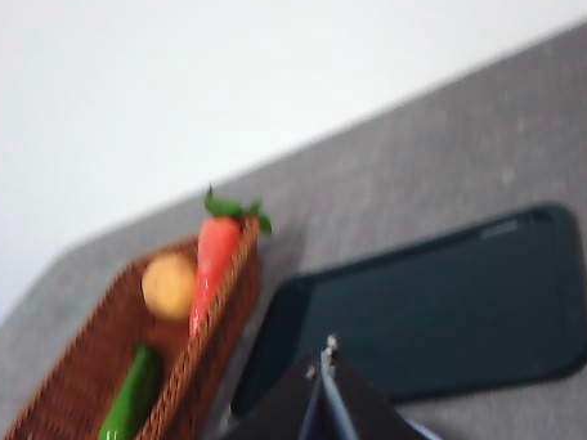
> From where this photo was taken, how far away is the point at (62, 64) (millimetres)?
The depth is 836 millimetres.
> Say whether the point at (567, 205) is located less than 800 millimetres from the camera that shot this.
Yes
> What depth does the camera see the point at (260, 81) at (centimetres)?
Roughly 78.1 centimetres.
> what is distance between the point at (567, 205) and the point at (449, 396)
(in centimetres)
approx 17.6 centimetres
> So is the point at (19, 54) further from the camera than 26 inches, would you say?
Yes
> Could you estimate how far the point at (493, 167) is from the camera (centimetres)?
The camera is 51.4 centimetres from the point at (493, 167).
